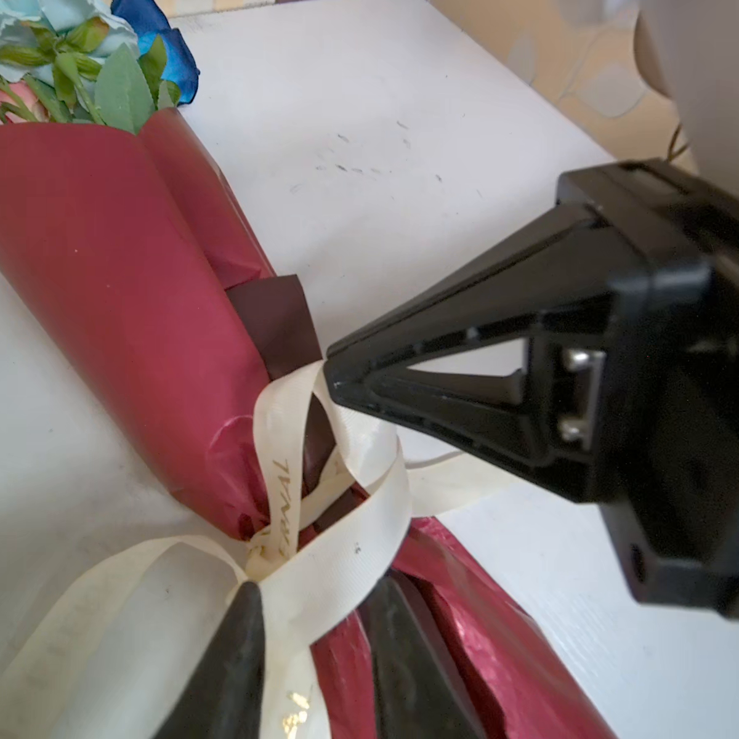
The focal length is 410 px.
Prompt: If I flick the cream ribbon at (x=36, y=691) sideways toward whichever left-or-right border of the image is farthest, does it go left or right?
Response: right

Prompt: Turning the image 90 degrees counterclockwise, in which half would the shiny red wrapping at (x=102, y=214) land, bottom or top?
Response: bottom

